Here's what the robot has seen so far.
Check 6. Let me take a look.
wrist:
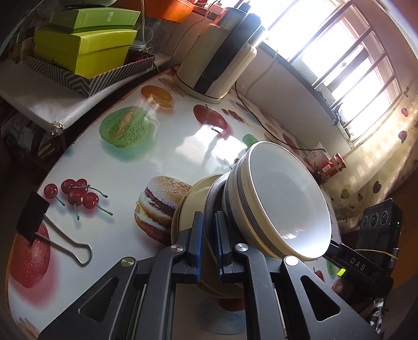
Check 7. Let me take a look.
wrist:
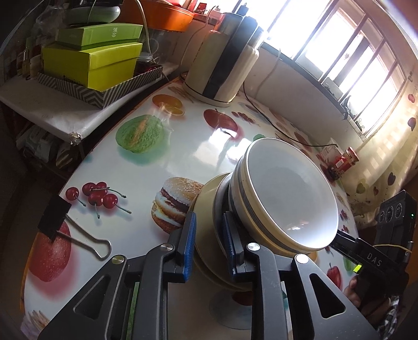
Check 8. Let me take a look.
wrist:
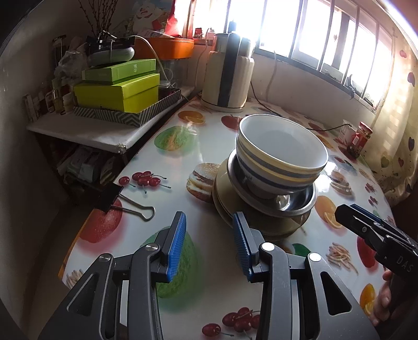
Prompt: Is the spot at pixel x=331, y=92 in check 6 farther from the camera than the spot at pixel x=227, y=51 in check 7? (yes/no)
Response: Yes.

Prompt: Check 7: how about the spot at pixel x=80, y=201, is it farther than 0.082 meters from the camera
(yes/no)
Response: Yes.

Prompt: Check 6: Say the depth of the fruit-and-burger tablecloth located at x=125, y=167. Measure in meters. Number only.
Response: 0.170

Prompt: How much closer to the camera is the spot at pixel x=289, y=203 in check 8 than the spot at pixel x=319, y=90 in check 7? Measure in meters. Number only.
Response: 0.270

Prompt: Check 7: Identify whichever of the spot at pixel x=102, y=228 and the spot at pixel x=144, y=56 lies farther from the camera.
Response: spot at pixel x=144, y=56

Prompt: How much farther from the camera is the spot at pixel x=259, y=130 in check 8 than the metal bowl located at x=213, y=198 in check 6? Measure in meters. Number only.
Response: 0.062

